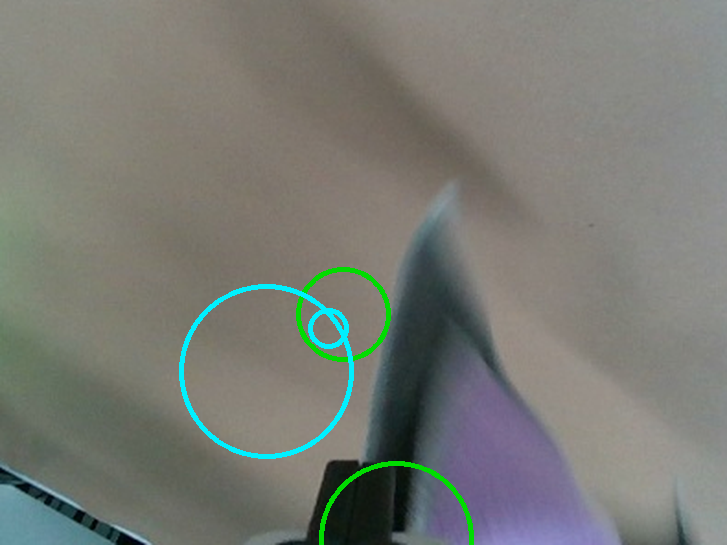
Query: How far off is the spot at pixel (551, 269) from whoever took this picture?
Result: 457 mm
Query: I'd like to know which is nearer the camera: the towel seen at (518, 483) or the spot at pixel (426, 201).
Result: the towel seen at (518, 483)
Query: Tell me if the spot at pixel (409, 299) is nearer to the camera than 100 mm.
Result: no
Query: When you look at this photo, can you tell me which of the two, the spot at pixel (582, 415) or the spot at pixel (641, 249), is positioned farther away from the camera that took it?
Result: the spot at pixel (582, 415)
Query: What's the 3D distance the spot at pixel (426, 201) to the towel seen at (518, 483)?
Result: 281 mm
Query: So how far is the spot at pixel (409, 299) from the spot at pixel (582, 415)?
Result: 384 mm
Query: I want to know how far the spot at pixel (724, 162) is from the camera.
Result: 383 mm
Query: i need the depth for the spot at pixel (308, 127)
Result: 422 mm
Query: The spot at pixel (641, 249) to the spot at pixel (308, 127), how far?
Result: 217 mm
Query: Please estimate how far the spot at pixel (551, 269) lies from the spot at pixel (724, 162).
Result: 123 mm
